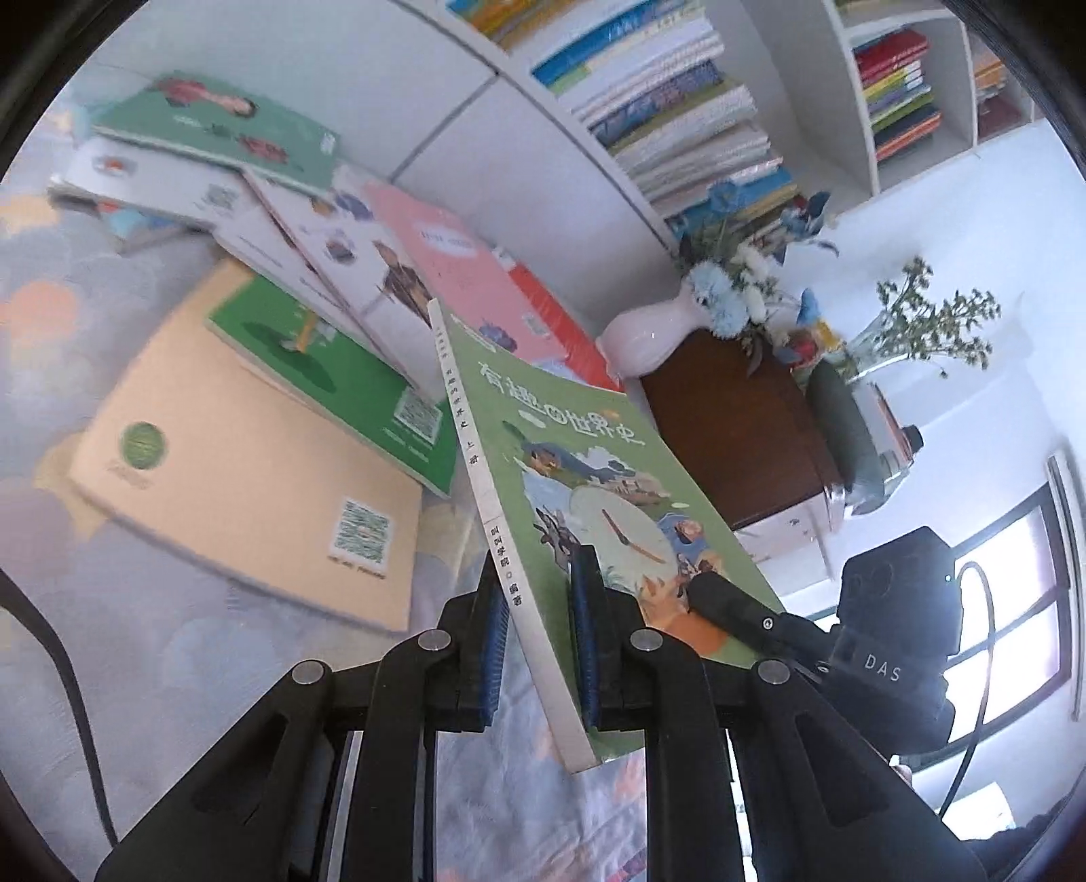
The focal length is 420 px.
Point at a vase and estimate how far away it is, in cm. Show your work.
Pixel: (645, 340)
Opposite edges: (637, 307), (666, 358)
Apparent span = √((666 − 637)² + (358 − 307)²) = 59 px
Physical span ≈ 8.2 cm
Distance from the camera = focal length × physical span / apparent span = 420 × 8.2 / 59 = 58.4 cm
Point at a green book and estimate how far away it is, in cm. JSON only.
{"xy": [577, 475], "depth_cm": 17.5}
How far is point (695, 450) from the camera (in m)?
0.61
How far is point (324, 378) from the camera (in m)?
0.20
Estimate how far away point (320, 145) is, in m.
0.26
